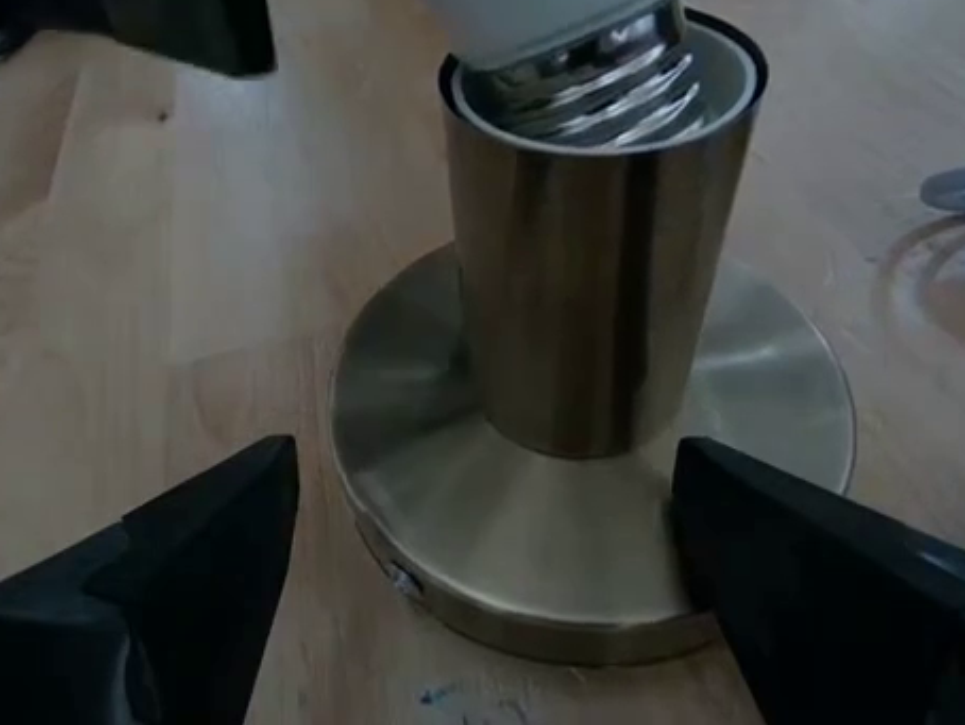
Input: By how much, and which way, is the brass cylindrical socket at pixel x=596, y=262 off to the side of the gripper? Reply in plain English.
Output: The horizontal offset in the image from the tool tip to the brass cylindrical socket at pixel x=596, y=262 is 0.013 meters to the right.
Input: Tell me the up/down offset of the brass cylindrical socket at pixel x=596, y=262 relative to the end effector's line of sight in the wrist image. Reply in plain English.
Output: Seen from the wrist camera, the brass cylindrical socket at pixel x=596, y=262 sits off the gripper axis vertically, at 0.033 meters up.
